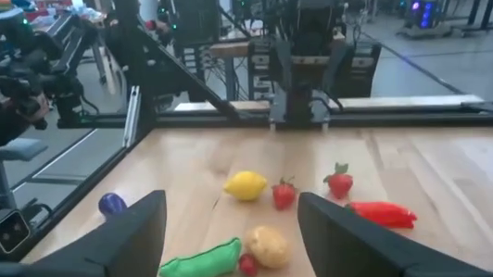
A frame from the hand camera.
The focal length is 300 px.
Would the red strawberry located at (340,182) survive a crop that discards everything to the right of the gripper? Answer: No.
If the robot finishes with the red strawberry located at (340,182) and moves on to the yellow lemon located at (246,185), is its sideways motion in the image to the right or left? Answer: Left.
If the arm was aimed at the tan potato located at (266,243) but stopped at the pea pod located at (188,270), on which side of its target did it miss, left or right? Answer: Left.
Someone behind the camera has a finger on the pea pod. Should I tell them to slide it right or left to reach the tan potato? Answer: Right.
